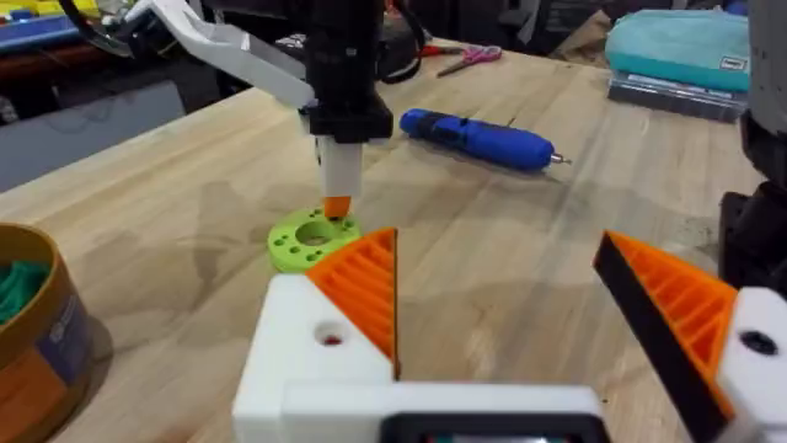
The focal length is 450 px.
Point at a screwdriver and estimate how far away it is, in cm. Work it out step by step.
Pixel: (509, 147)
Edges: (401, 120), (570, 162)
Size in pixels = sqrt((570 - 401)^2 + (162 - 120)^2) = 174 px
Actual size ≈ 22.7 cm
Distance from the camera = focal length * actual size / size in pixels = 450 * 22.7 / 174 = 58.7 cm
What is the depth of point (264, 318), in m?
0.135
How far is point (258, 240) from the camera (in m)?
0.445
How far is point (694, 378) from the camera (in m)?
0.139
